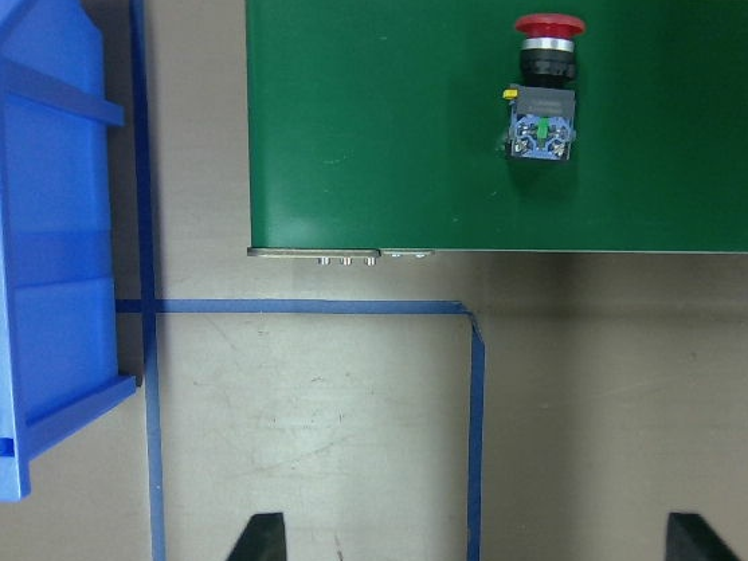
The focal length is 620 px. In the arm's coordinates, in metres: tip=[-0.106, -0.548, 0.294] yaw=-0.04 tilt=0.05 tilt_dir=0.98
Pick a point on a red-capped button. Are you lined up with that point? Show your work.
Red-capped button: pixel (541, 24)
Going straight down, the gripper lands at: (443, 350)
Offset right in the picture ≈ 0.057 m
Offset up in the picture ≈ 0.201 m
Picture right, in the arm's axes = (cos(yaw), sin(yaw)) = (cos(-0.04), sin(-0.04)) = (0.999, -0.040)
Picture up, in the arm's axes = (-sin(yaw), cos(yaw)) = (0.040, 0.999)
Move = offset right × picture right + offset up × picture up = 0.057 × (0.999, -0.040) + 0.201 × (0.040, 0.999) = (0.065, 0.199) m
Target = tip + move = (-0.106, -0.548) + (0.065, 0.199) = (-0.041, -0.349) m
Distance to move = √(0.065² + 0.199²) = 0.209 m
Lined up (within 0.02 m)? 0.209 ≥ 0.02, so no
